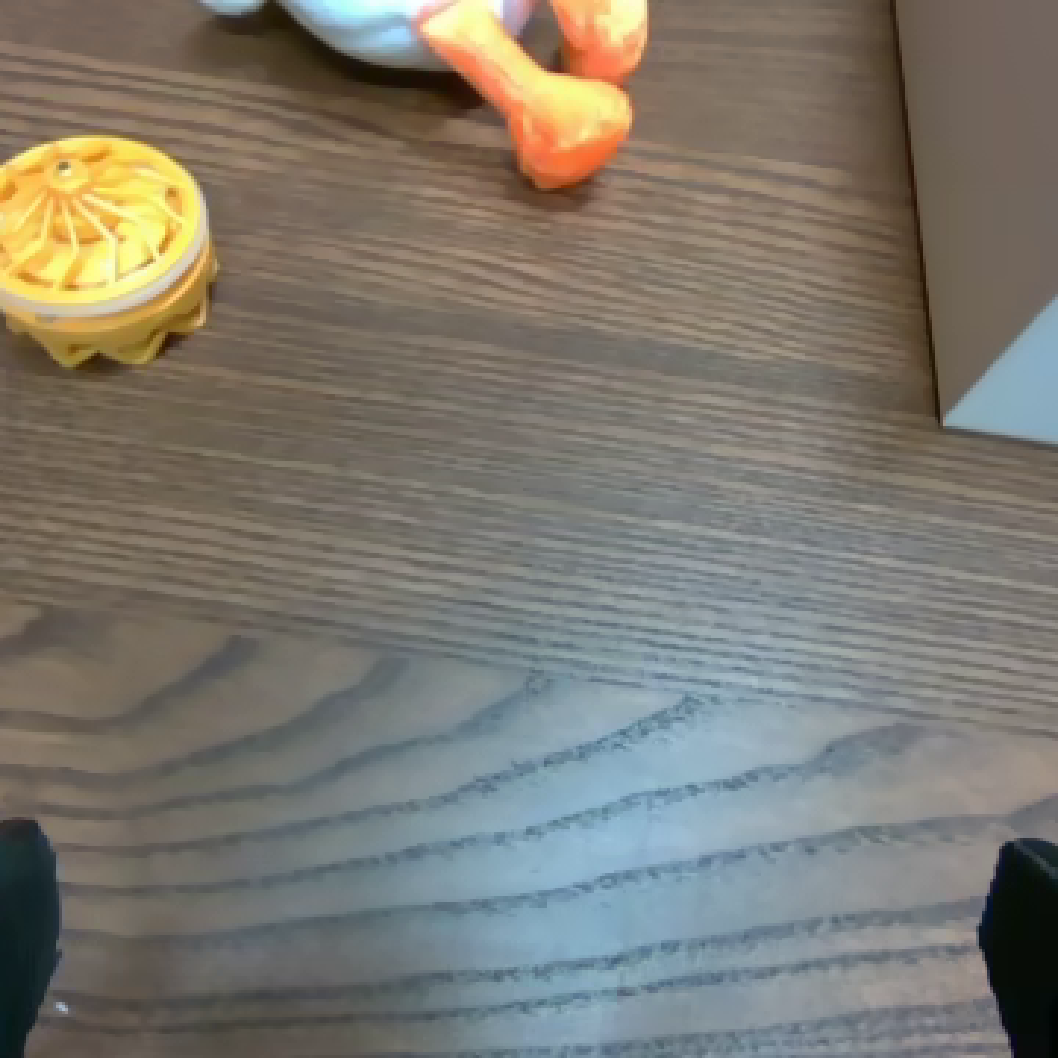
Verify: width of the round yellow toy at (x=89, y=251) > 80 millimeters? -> No.
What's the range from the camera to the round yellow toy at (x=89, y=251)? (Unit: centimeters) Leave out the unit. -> 20.2
